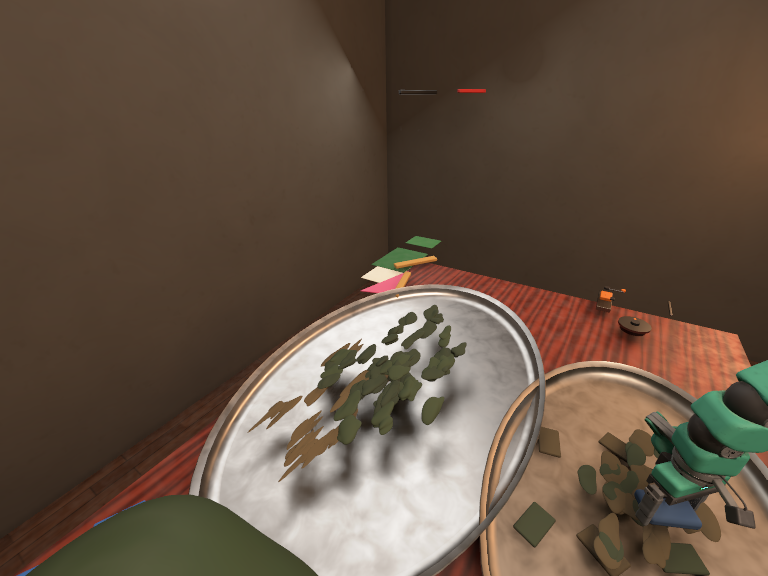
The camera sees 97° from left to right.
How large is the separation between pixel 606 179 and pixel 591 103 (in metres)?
0.480

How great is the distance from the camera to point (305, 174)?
2.276m

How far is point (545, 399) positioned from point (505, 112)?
2123mm

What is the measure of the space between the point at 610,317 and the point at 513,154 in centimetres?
155.3

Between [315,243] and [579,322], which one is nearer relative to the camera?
[579,322]

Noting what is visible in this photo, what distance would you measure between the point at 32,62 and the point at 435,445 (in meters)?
1.758

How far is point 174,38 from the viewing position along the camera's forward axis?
4.796 ft

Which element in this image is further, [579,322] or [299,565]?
[579,322]

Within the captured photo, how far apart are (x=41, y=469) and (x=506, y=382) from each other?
191.9 centimetres

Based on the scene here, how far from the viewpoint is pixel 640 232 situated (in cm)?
225.7

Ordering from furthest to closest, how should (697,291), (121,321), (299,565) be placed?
(697,291) > (121,321) > (299,565)

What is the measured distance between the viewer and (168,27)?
1434 millimetres

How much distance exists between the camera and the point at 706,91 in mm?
1838

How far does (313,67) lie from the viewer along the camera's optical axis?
2116mm

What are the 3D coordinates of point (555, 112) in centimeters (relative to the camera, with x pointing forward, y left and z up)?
(223.6, -112.2, 114.8)

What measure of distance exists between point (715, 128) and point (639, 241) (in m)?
0.704

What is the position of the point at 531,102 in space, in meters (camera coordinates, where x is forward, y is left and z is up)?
(2.284, -0.985, 1.239)

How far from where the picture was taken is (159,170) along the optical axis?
1538 mm

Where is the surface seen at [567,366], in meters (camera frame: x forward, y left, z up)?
(1.059, -0.568, -0.243)

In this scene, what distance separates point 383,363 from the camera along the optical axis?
1.024 m

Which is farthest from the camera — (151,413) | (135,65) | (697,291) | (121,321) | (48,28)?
(697,291)

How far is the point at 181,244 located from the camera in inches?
66.97
